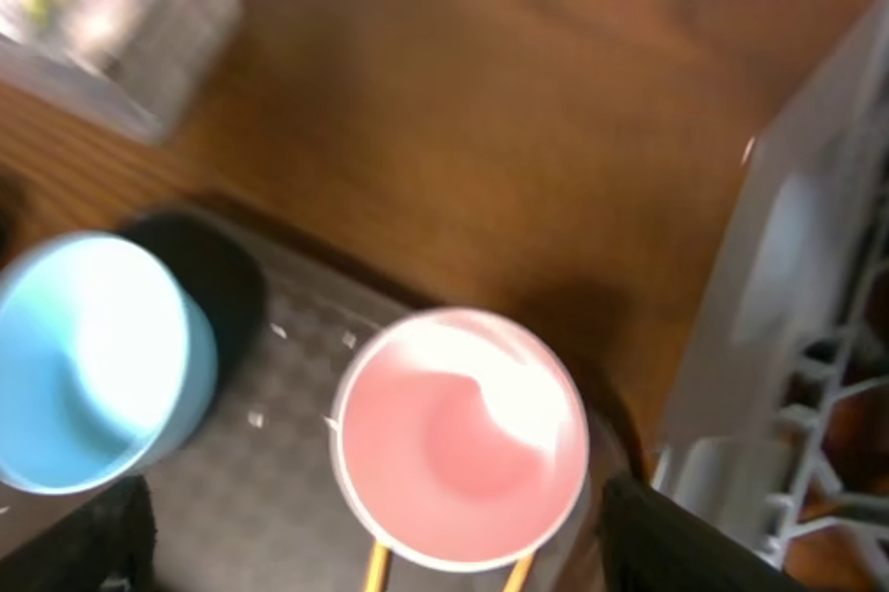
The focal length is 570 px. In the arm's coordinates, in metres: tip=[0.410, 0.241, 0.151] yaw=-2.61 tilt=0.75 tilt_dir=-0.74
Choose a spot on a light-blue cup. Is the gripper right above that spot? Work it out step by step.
Light-blue cup: at (88, 362)
Going straight down, the gripper lands at: (479, 495)
Offset right in the picture ~ -0.207 m
Offset up in the picture ~ 0.065 m
Picture right, in the arm's axes = (cos(yaw), sin(yaw)) = (cos(-2.61), sin(-2.61)) = (-0.862, -0.507)
Picture up, in the arm's axes = (-sin(yaw), cos(yaw)) = (0.507, -0.862)
Move = offset right * picture right + offset up * picture up = -0.207 * (-0.862, -0.507) + 0.065 * (0.507, -0.862) = (0.211, 0.049) m
New position = tip + move = (0.410, 0.241) + (0.211, 0.049) = (0.621, 0.290) m
Distance to move = sqrt(0.211**2 + 0.049**2) = 0.217 m
Lined up (within 0.02 m)? 0.217 >= 0.02, so no
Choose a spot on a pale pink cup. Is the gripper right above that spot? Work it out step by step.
Pale pink cup: at (419, 392)
Going straight down, the gripper lands at: (479, 495)
Offset right in the picture ~ -0.015 m
Offset up in the picture ~ 0.036 m
Picture right, in the arm's axes = (cos(yaw), sin(yaw)) = (cos(-2.61), sin(-2.61)) = (-0.862, -0.507)
Picture up, in the arm's axes = (-sin(yaw), cos(yaw)) = (0.507, -0.862)
Move = offset right * picture right + offset up * picture up = -0.015 * (-0.862, -0.507) + 0.036 * (0.507, -0.862) = (0.031, -0.023) m
New position = tip + move = (0.410, 0.241) + (0.031, -0.023) = (0.441, 0.218) m
Distance to move = sqrt(0.031**2 + (-0.023)**2) = 0.039 m
Lined up (within 0.02 m)? 0.039 >= 0.02, so no
